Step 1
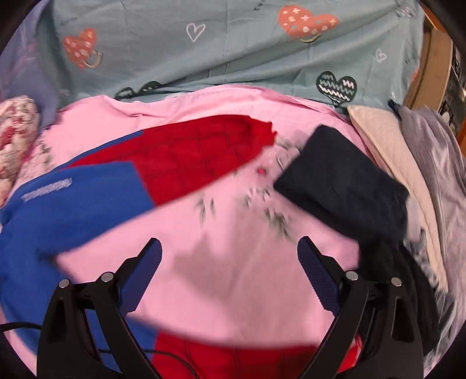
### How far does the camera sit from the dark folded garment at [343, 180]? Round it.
About 0.20 meters.

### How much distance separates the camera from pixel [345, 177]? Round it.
About 0.21 meters.

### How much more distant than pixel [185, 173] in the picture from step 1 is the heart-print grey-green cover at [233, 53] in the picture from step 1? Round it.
About 0.11 meters.

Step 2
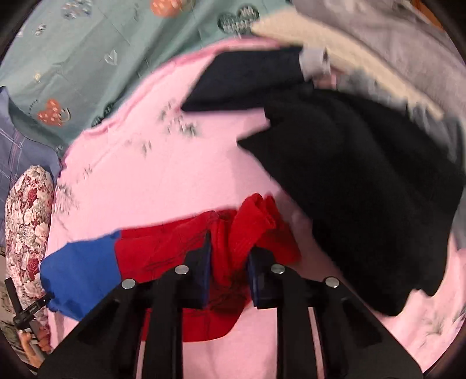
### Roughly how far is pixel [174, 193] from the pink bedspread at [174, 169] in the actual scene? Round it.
About 0.04 meters.

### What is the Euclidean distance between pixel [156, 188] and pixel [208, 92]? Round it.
About 0.18 meters.

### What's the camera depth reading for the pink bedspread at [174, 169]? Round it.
About 0.26 meters.

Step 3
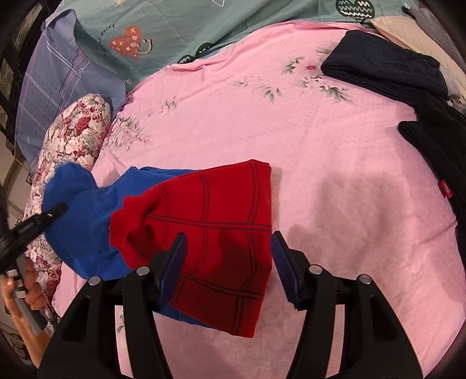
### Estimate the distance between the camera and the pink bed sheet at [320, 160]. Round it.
About 0.17 meters.

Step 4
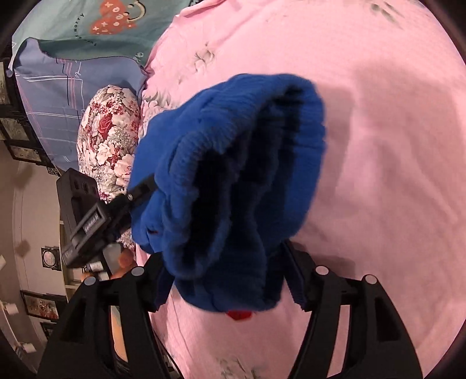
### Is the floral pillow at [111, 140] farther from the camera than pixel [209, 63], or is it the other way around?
The floral pillow at [111, 140].

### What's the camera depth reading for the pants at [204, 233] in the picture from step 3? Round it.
About 0.15 meters.

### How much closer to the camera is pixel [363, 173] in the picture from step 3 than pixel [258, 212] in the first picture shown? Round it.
0.07 meters.

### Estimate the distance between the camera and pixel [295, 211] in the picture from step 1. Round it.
About 0.22 meters.

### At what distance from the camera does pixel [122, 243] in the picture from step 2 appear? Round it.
About 0.20 meters.

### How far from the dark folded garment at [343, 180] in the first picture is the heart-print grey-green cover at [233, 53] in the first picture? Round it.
About 0.37 meters.

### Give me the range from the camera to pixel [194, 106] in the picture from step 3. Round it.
About 0.32 meters.

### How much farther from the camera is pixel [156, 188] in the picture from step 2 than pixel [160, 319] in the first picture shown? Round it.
0.13 meters.

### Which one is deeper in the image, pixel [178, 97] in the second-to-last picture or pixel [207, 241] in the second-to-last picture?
Pixel [178, 97] in the second-to-last picture.

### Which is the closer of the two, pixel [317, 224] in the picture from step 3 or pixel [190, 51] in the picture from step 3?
Pixel [317, 224] in the picture from step 3.

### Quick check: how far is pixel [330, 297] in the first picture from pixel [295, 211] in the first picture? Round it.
About 0.16 meters.

